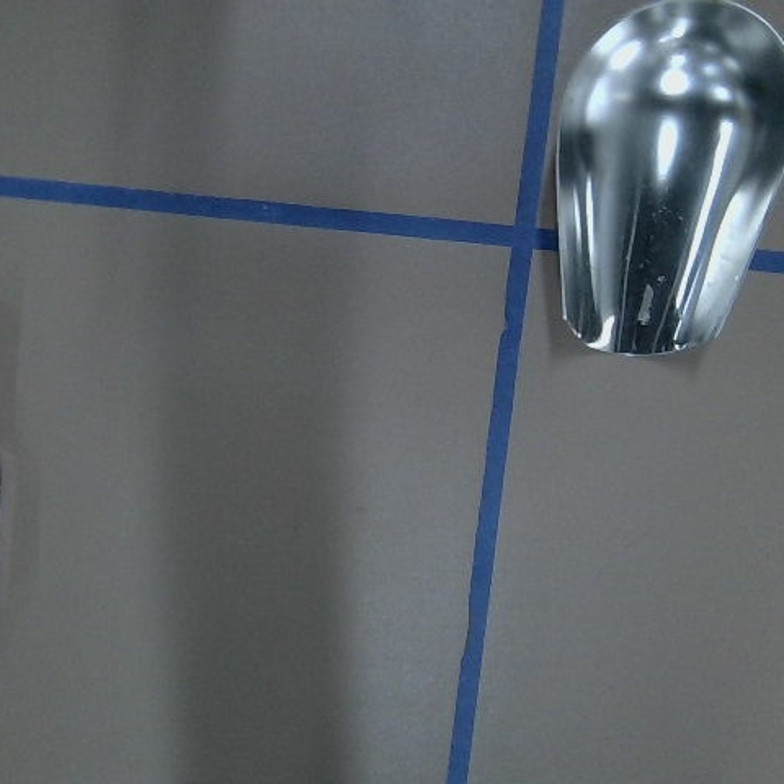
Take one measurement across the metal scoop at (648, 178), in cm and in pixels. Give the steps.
Actual span ≈ 9.3 cm
Opposite edges: (556, 178), (783, 178)
Span in pixels = 783 - 556 = 227 px
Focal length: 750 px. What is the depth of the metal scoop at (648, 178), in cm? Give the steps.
Distance = focal length · actual span / span in pixels = 750 · 9.3 / 227 = 30.7 cm
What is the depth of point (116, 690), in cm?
38.3
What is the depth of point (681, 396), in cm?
35.7
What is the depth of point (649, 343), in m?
0.337
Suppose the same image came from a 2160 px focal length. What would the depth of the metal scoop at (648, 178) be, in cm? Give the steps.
Distance = focal length · actual span / span in pixels = 2160 · 9.3 / 227 = 88.5 cm
